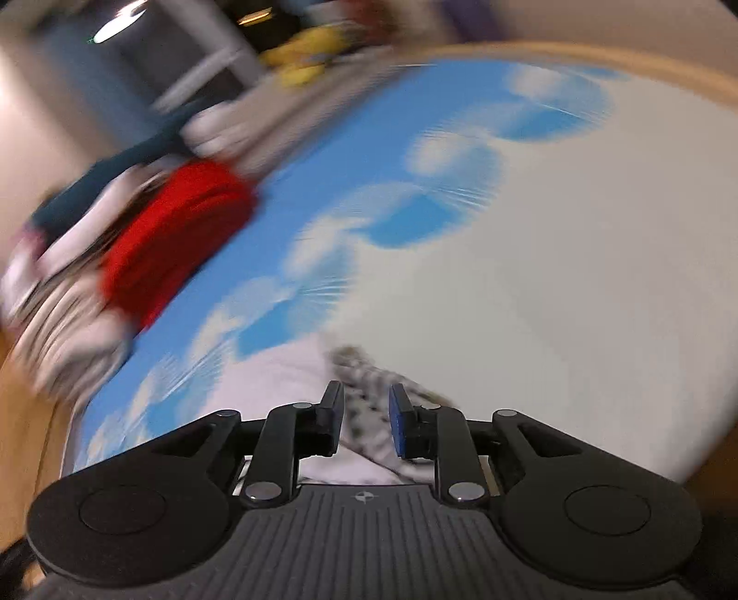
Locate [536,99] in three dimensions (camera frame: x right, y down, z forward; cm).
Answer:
(27.4, -34.1, 43.0)

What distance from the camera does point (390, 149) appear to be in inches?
23.79

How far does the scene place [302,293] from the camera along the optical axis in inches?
19.29

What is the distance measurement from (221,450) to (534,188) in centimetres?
39.7

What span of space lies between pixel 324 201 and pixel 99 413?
93.4 cm

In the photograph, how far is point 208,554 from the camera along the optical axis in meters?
0.038

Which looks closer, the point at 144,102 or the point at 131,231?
the point at 131,231

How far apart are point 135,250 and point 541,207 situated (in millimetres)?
908

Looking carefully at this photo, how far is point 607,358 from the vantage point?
217mm

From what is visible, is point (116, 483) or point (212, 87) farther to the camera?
point (212, 87)

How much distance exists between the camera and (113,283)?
76.3 cm

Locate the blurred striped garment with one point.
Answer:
(369, 383)

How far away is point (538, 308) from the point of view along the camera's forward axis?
0.277m

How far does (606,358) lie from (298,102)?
1300mm

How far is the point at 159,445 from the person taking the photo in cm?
6.5

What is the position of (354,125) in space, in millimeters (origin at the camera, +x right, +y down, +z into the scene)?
(-36, -488, 817)

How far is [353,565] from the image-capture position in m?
0.039

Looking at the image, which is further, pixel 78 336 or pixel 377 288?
pixel 78 336
